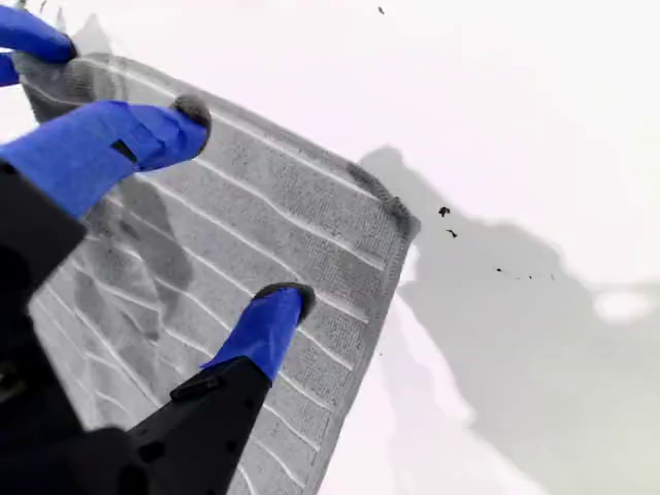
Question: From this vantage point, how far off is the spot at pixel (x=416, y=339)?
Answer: approx. 17.5 centimeters

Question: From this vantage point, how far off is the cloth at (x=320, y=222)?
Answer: approx. 18.3 centimeters

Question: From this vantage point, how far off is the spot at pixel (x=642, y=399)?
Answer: approx. 13.5 centimeters

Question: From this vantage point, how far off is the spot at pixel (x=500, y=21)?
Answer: approx. 13.7 centimeters

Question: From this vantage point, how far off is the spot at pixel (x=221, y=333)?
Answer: approx. 21.1 centimeters

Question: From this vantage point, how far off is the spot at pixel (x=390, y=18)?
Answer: approx. 15.6 centimeters

